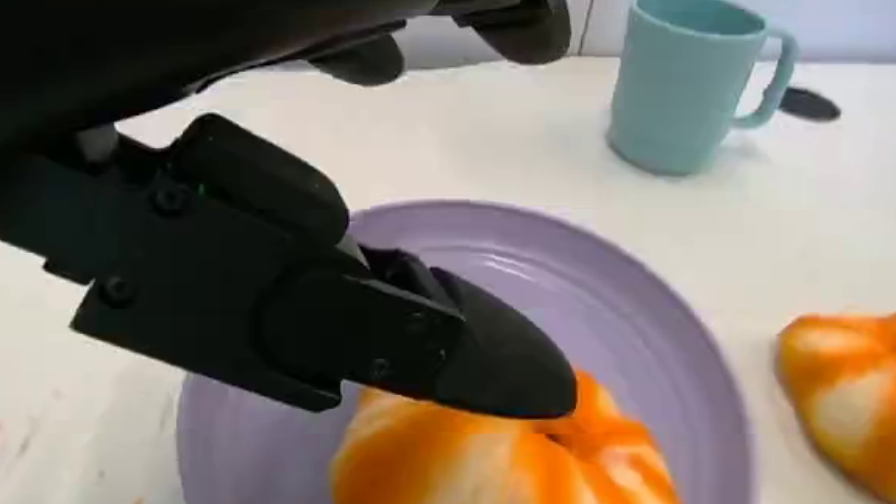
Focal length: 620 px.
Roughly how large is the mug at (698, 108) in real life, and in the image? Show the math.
True size ≈ 11.9 cm
Edges: (686, 174), (719, 0)
Size in pixels = sqrt((719 - 686)^2 + (174 - 0)^2) = 177 px
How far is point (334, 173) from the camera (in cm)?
37.5
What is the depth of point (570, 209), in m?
0.37
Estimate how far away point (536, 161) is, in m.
0.41
